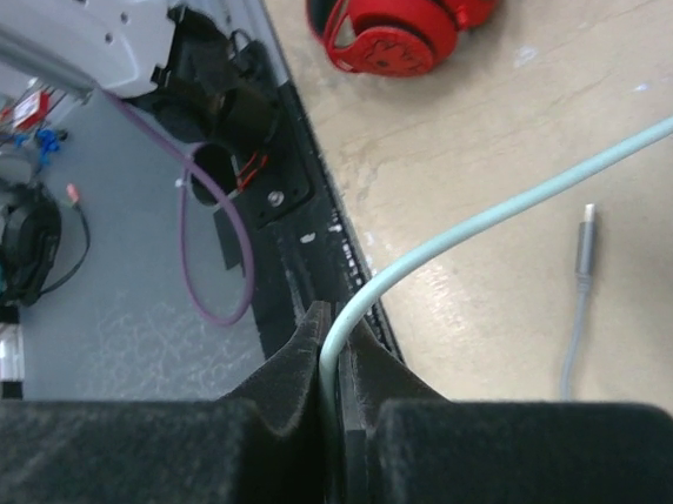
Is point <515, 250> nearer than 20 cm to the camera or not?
no
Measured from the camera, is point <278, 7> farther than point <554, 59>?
yes
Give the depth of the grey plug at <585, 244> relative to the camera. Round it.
approximately 32 cm
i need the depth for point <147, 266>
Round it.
approximately 56 cm
